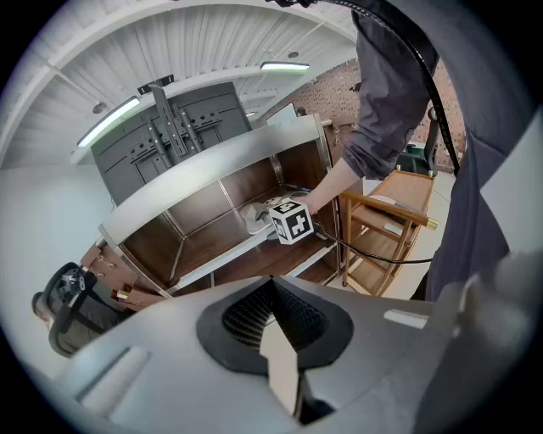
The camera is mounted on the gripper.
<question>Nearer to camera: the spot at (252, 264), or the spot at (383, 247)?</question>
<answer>the spot at (383, 247)</answer>
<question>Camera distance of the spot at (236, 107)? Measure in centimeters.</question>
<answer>79.9 cm</answer>
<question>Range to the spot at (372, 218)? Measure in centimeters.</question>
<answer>46.2 cm</answer>
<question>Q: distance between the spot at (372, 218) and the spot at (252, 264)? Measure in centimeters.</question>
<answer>68.1 cm</answer>
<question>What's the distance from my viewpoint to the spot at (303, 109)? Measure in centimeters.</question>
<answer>239.9 cm</answer>
